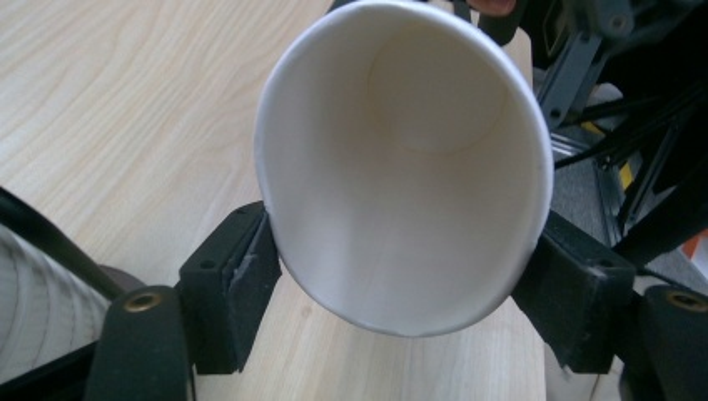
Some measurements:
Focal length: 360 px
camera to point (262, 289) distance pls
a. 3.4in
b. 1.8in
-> a
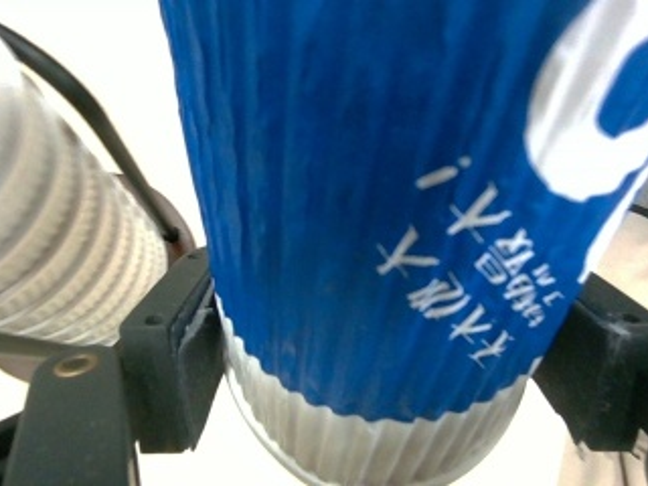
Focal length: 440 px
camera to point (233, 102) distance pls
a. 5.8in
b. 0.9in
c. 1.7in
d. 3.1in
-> c
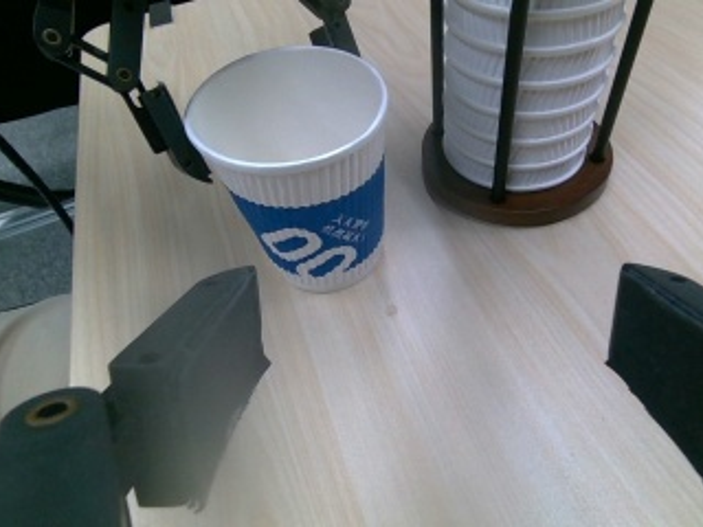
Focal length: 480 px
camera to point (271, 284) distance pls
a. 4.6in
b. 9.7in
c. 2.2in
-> b
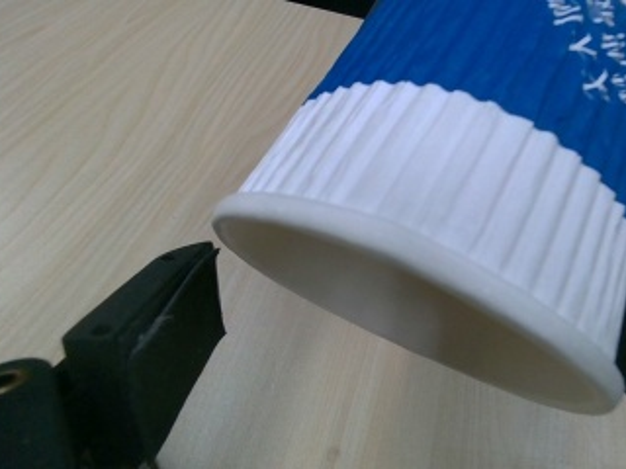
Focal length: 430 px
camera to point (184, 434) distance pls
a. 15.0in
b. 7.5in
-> b
